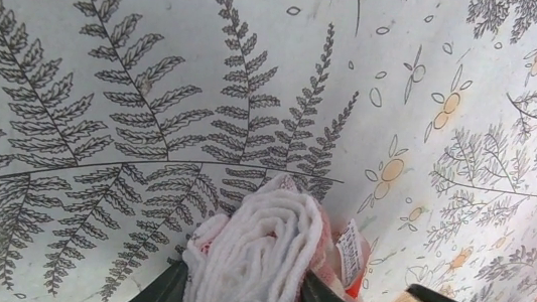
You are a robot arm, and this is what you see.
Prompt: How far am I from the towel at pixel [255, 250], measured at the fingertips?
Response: Approximately 0.021 m.

